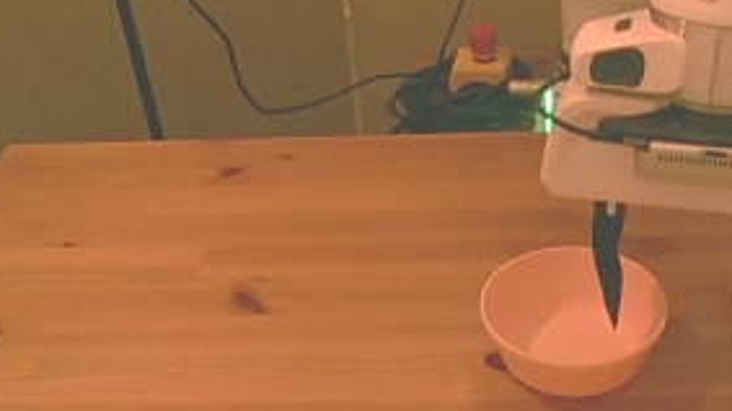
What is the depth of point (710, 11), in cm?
55.3
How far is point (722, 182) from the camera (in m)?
0.62
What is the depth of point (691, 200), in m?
0.63
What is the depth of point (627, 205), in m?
0.65
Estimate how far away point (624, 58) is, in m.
0.58
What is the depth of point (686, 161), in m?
0.62
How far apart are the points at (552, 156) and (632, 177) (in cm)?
5.1
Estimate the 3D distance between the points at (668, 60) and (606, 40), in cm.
4.7
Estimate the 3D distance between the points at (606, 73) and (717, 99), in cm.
6.4
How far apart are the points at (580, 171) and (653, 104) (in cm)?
6.5
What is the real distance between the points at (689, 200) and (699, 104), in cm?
7.5
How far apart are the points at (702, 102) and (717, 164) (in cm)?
5.5
